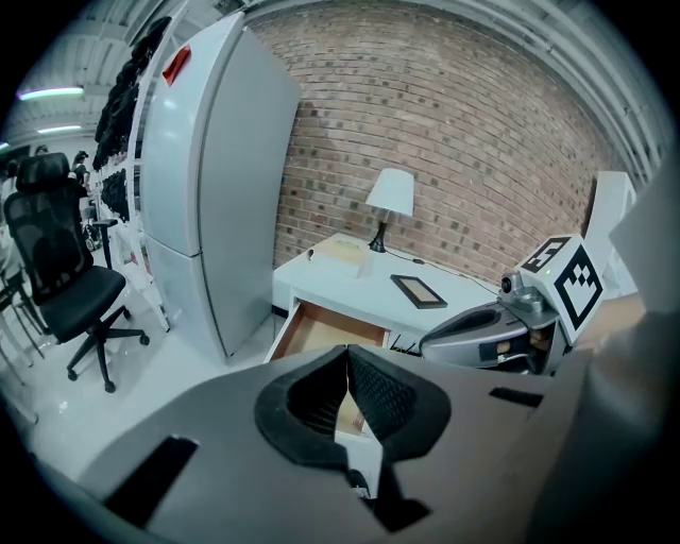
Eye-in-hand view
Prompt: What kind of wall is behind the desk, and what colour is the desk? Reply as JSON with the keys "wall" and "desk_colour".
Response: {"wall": "brick", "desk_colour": "white"}

Prompt: Quick one: the spot at [430, 253] or the open drawer located at [320, 330], which is farther out from the camera?
Response: Between the open drawer located at [320, 330] and the spot at [430, 253], the one lying at greater depth is the spot at [430, 253].

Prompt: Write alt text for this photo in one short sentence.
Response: A fisheye view past a dark gripper shows a white desk with a lamp, beside a tall fridge and an office chair.

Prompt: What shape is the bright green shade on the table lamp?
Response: The shade is white, not green, and it's tapered.

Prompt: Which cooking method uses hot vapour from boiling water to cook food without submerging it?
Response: Steaming

